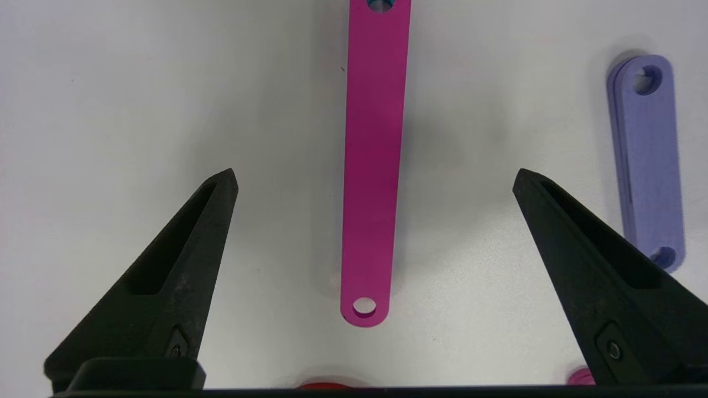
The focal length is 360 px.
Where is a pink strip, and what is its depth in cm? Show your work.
Location: (377, 29)
Opposite edges: (345, 162), (399, 164)
Apparent size = √((399 − 345)² + (164 − 162)²) = 54 px
True size ≈ 1.9 cm
Depth = focal length × true size / apparent size = 360 × 1.9 / 54 = 12.7 cm
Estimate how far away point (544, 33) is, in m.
0.129
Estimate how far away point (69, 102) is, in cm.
14.2
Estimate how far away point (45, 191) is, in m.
0.151
